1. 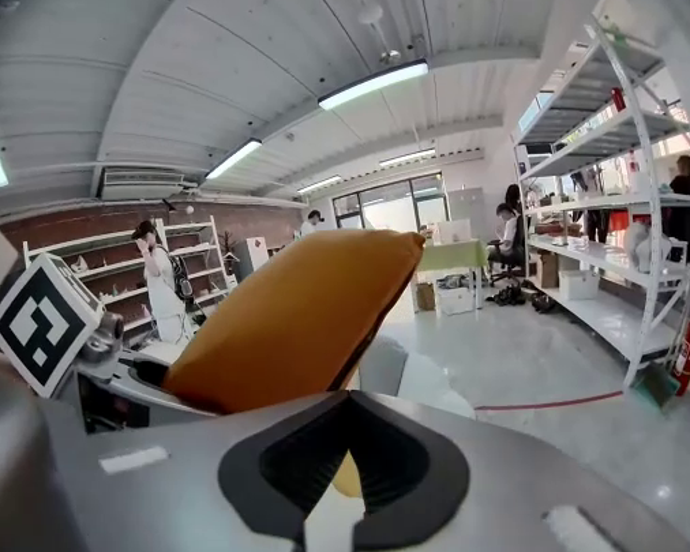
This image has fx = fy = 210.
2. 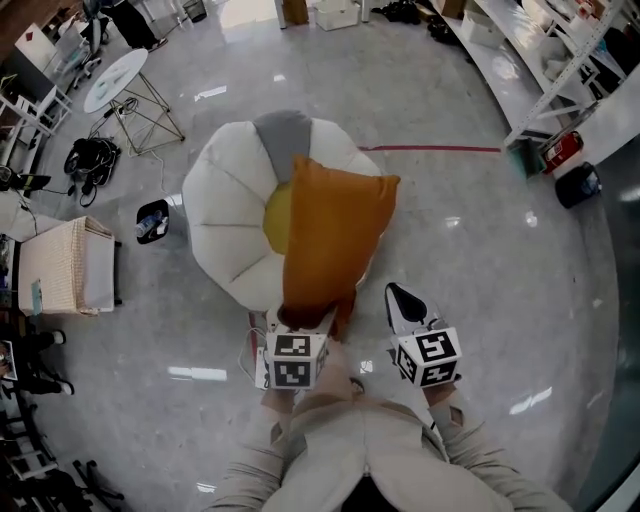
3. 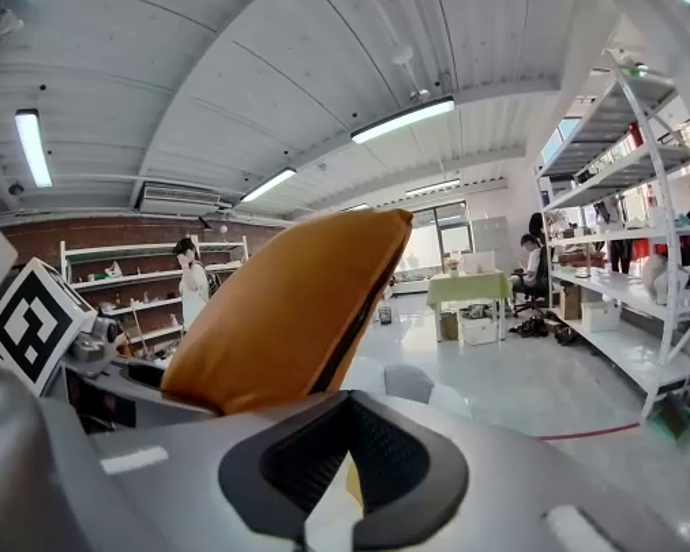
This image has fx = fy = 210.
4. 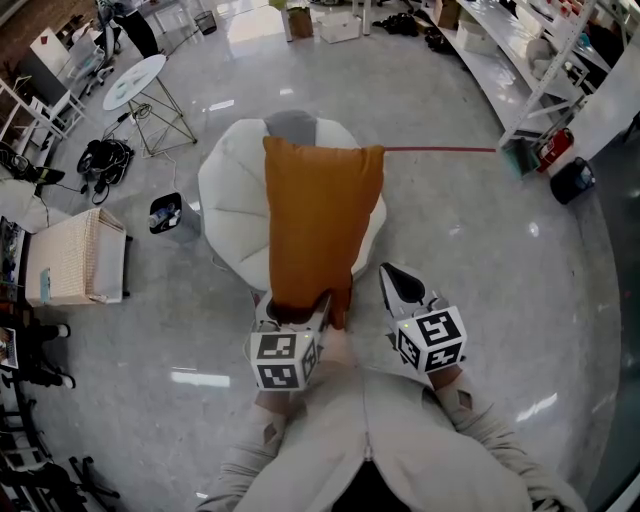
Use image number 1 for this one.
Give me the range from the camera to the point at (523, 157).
Roughly 3.84 m.
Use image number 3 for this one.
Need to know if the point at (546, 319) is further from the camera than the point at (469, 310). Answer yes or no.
No.
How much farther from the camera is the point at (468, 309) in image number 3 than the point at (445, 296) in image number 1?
0.85 m.
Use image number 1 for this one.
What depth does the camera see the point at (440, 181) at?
Roughly 4.69 m.
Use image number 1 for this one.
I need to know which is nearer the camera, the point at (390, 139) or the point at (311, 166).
The point at (390, 139).
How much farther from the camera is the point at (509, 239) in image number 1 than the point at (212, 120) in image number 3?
0.45 m.
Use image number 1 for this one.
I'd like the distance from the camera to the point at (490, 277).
Roughly 2.77 m.
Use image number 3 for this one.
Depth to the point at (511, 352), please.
Roughly 1.56 m.
